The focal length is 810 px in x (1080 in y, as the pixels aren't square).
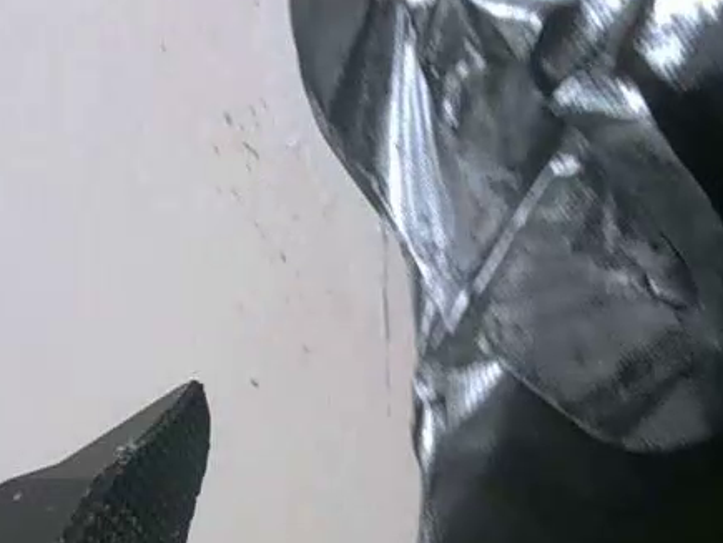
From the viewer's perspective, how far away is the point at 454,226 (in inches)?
5.20

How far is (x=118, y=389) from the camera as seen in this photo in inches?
13.86

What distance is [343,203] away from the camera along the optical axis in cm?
23.4

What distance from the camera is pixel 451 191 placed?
13.2cm

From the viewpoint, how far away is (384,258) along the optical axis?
231 millimetres
